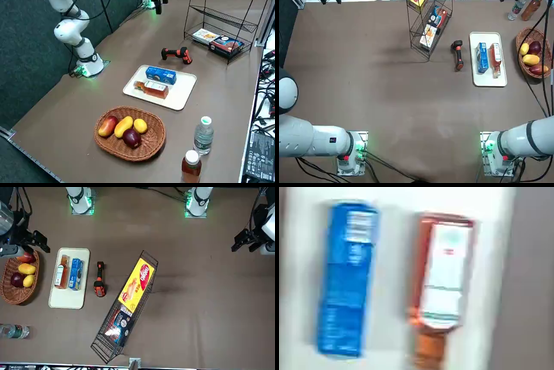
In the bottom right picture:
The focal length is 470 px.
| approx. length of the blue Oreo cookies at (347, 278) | 17.9 cm |
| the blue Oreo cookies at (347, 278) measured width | 5.3 cm |
